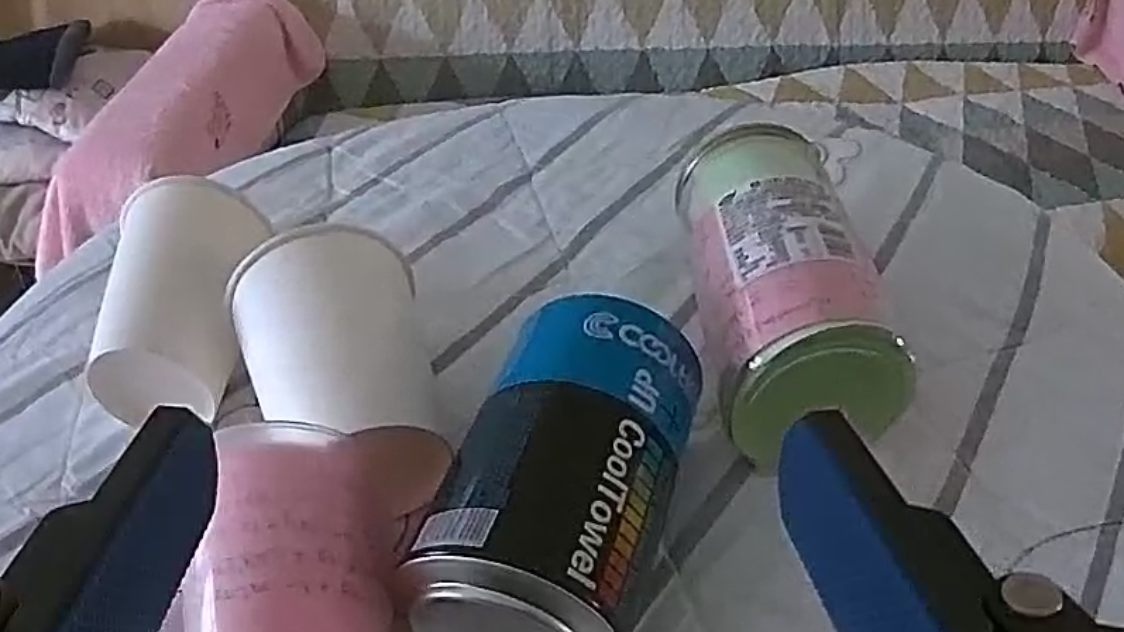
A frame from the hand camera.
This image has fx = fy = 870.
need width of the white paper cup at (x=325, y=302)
6.0 centimetres

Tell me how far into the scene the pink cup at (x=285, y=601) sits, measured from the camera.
19.5 centimetres

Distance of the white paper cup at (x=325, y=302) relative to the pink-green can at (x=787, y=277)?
15.2 centimetres

